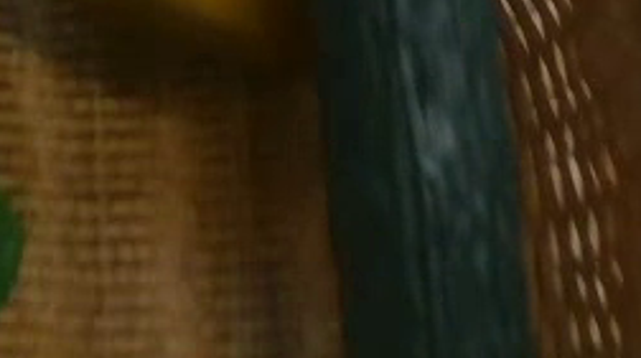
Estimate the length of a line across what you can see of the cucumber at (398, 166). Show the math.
Real span ≈ 3.5 cm
Endpoints: (329, 176), (516, 150)
Span in the image = √((516 - 329)² + (176 - 150)²) = 189 px
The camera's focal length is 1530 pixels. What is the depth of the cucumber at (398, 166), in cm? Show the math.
Depth = focal length · real span / span in the image = 1530 · 3.5 / 189 = 28.3 cm
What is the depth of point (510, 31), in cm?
33.6
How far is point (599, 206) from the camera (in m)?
0.31
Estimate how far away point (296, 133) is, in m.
0.36
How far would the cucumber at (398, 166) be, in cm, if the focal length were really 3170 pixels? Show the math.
Depth = focal length · real span / span in the image = 3170 · 3.5 / 189 = 58.7 cm
